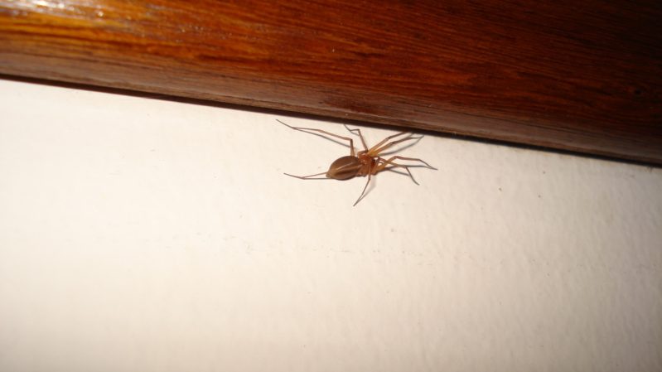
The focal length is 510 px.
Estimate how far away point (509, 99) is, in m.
0.081
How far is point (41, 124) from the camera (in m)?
0.087
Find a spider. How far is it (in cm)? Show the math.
Position in the image: (362, 157)
Opposite edges: (286, 174), (435, 169)
Size in the image = sqrt((435 - 286)**2 + (174 - 169)**2) = 149 px
True size ~ 3.0 cm
Distance from the camera = focal length * true size / size in the image = 510 * 3.0 / 149 = 10.3 cm
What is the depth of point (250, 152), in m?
0.096
